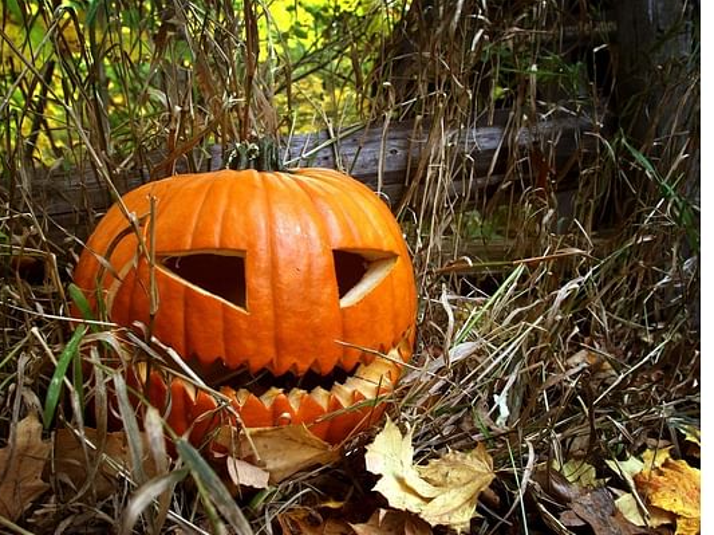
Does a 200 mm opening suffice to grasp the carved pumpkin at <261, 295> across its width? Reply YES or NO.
NO
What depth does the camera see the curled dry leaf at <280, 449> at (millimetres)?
I'd estimate 1101 mm.
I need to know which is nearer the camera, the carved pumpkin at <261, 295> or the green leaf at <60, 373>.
Should be the green leaf.
